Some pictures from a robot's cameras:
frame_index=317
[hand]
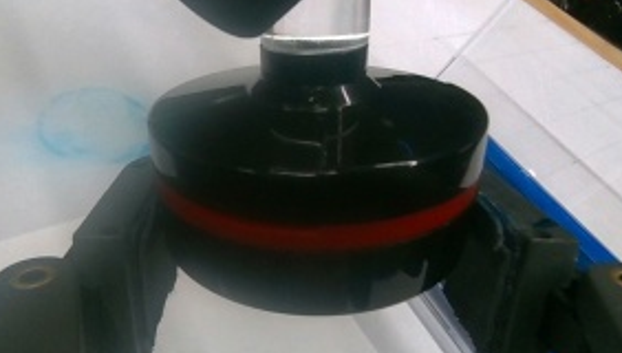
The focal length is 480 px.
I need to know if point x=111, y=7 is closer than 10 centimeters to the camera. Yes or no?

No

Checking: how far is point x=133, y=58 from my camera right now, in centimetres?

22.6

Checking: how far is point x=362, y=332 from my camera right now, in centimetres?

17.0

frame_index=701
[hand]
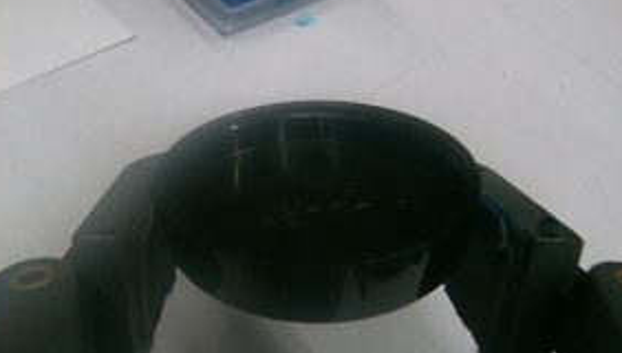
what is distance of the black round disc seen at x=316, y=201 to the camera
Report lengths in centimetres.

8.5

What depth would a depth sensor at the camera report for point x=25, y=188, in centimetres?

12.9

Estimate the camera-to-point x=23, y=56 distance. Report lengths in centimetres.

15.4

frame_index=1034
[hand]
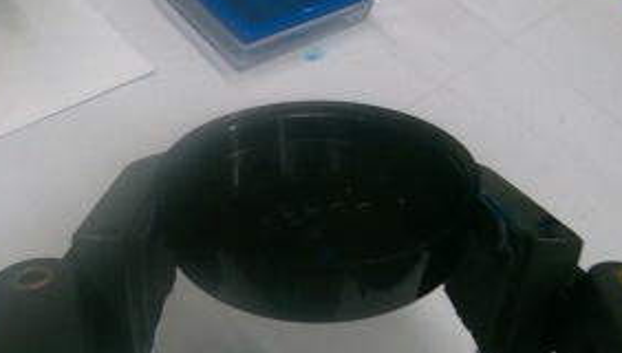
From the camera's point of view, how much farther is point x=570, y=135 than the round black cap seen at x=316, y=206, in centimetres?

15.6

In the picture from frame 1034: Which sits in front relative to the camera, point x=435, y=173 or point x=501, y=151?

point x=435, y=173

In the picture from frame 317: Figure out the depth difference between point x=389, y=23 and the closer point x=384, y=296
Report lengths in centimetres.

25.6

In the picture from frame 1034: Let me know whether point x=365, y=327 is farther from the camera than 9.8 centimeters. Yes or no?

Yes

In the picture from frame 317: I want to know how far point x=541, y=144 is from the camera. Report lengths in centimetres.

29.0

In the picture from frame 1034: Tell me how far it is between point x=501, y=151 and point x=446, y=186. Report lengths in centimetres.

14.8

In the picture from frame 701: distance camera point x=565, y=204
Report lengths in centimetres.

19.4

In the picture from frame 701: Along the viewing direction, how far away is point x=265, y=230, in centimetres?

8.1

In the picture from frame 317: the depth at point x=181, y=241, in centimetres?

8.1

